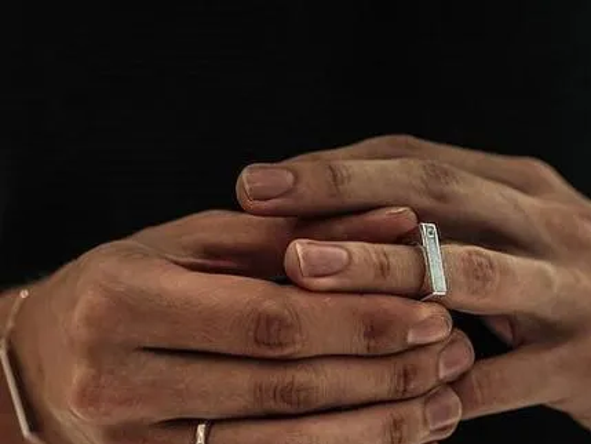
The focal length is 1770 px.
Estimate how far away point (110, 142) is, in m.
0.567
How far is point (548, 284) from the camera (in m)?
0.532
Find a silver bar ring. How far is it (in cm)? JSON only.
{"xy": [430, 259], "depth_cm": 50.4}
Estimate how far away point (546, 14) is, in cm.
57.5
